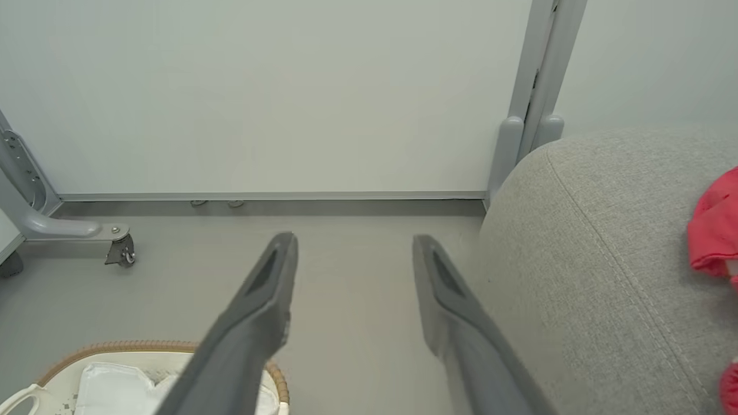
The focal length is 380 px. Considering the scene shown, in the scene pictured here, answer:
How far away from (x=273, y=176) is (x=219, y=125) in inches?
5.62

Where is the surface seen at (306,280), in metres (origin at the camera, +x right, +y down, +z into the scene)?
(-0.116, 0.135, 0.687)

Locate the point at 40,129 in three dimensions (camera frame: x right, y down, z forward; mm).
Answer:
(-647, -155, 685)

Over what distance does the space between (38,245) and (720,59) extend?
4.395ft

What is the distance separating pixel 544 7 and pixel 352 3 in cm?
28.4

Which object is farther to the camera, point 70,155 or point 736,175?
point 70,155

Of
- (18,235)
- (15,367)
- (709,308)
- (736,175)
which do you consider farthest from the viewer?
(18,235)

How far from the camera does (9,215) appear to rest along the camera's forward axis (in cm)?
64.3

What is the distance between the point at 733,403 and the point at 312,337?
0.506 meters

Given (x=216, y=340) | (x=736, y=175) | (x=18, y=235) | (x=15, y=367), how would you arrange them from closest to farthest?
(x=216, y=340)
(x=736, y=175)
(x=15, y=367)
(x=18, y=235)

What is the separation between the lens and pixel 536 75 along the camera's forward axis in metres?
0.641

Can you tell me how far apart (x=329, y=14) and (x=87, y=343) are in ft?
2.187

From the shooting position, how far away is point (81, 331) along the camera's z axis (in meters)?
0.602

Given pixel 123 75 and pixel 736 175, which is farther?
pixel 123 75

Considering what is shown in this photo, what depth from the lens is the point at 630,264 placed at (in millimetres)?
276

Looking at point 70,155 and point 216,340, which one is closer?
point 216,340

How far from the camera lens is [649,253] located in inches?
10.82

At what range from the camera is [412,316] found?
62.9cm

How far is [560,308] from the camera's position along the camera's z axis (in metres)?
0.303

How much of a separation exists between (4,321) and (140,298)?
25.0cm

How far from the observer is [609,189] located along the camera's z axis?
0.332m

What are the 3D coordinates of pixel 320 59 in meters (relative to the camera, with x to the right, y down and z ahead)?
(-0.079, -0.242, 0.613)

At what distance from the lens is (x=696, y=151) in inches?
13.53
